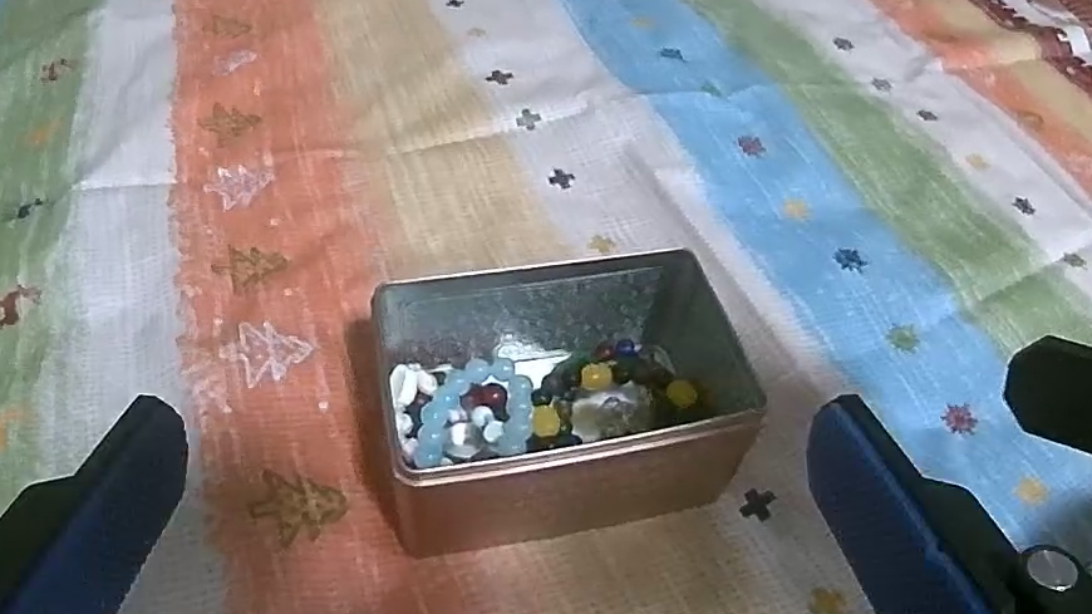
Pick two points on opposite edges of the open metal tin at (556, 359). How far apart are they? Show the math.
Physical size ~ 11.2 cm
Opposite edges: (545, 265), (577, 531)
Size in the image = sqrt((577 - 545)**2 + (531 - 265)**2) = 268 px
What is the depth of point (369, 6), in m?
0.61
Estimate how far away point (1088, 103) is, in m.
0.61
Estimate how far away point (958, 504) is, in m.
0.07
